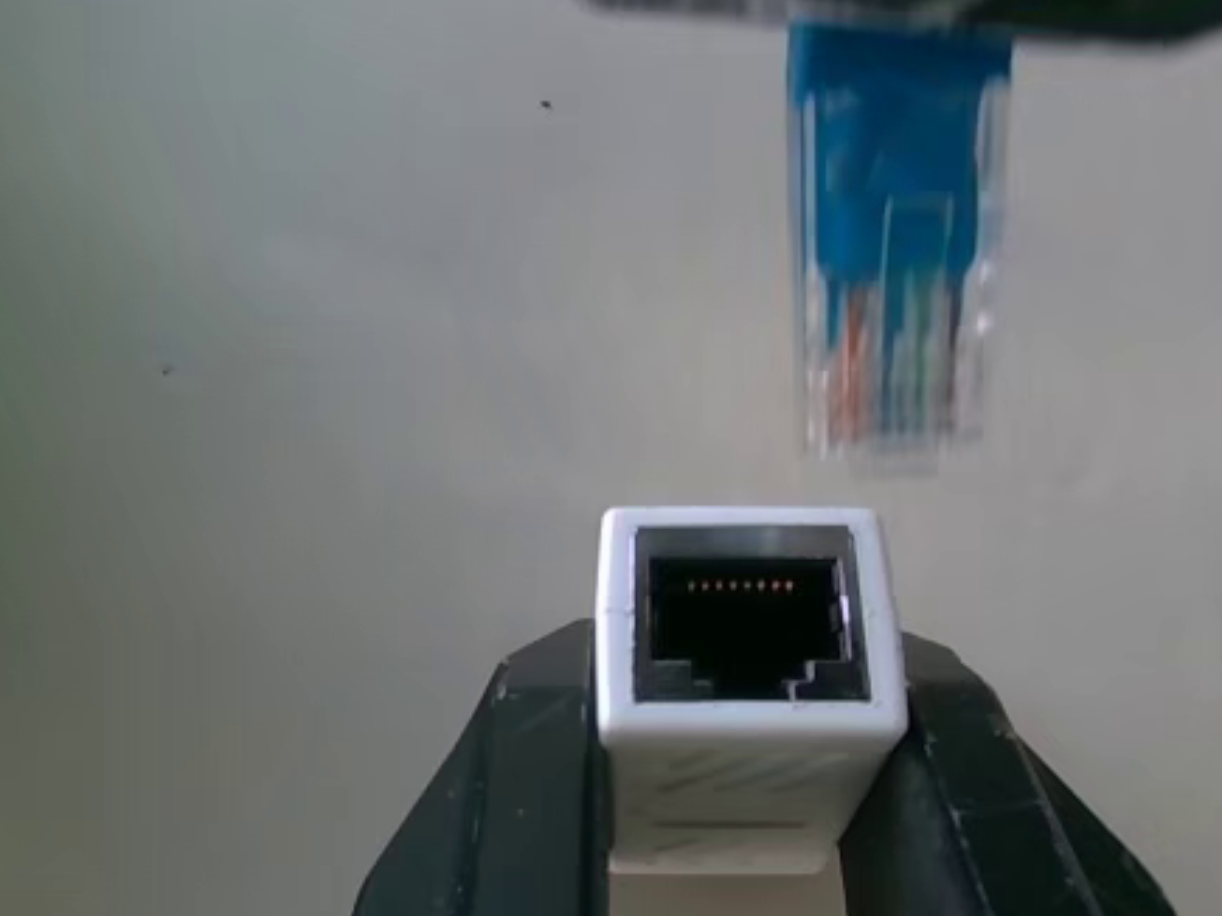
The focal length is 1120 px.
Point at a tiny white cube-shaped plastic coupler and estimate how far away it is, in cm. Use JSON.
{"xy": [745, 639], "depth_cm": 8.4}
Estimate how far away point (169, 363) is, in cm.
11.1
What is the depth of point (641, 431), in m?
0.111
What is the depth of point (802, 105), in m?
0.070
